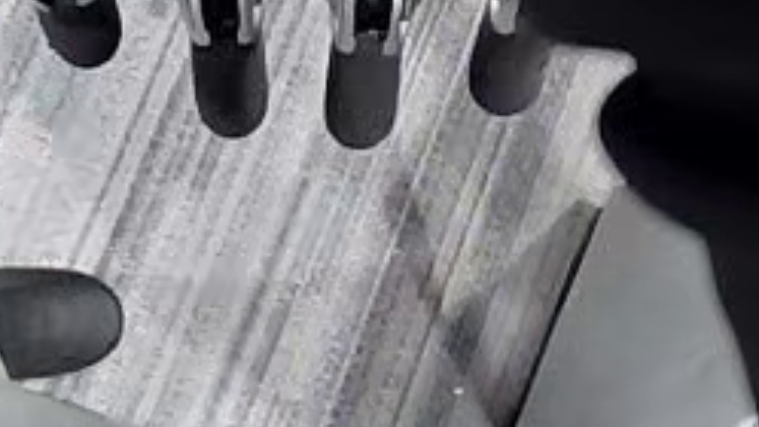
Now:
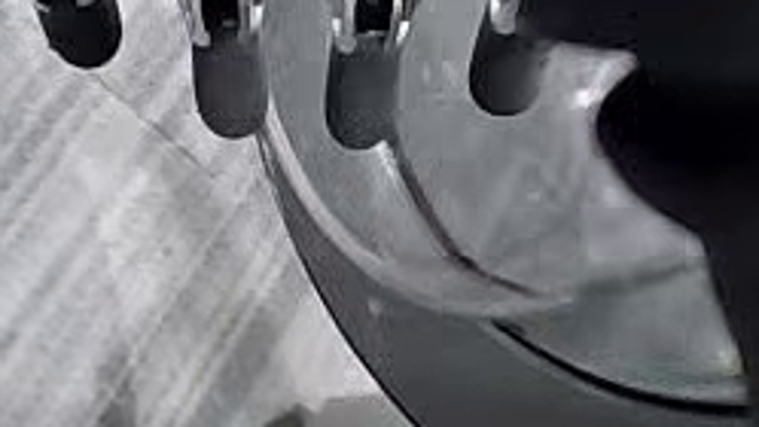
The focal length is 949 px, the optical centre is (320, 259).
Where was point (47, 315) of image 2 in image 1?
[333, 160]
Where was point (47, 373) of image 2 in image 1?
[342, 211]
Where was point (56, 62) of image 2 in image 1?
out of view
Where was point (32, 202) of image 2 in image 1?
[297, 53]
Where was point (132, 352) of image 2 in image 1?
[414, 176]
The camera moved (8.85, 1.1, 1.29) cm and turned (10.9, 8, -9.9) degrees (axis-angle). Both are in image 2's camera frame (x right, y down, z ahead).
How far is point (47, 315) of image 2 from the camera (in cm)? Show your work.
Same point in image 1: (333, 160)
Lens distortion: small
Without the rotation = (333, 160) rotated by (-10.9, -8, 9.9) degrees = (202, 333)
Disparity in x = 202 − 47 = 155 px
Pixels from centre = 202 − 320 = -118 px
Depth = (focal length × move right − pixels from centre × move ahead) / disparity = (949 × 8.85 − (-118) × 1.29) / 155 = (8398.65 − (-152.22)) / 155 = 8550.87 / 155 = 55.2 cm
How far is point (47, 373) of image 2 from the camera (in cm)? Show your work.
Same point in image 1: (342, 211)
Lens distortion: small
Without the rotation = (342, 211) rotated by (-10.9, -8, 9.9) degrees = (201, 385)
Disparity in x = 201 − 47 = 154 px
Pixels from centre = 201 − 320 = -119 px
Depth = (focal length × move right − pixels from centre × move ahead) / disparity = (949 × 8.85 − (-119) × 1.29) / 154 = (8398.65 − (-153.51)) / 154 = 8552.16 / 154 = 55.5 cm
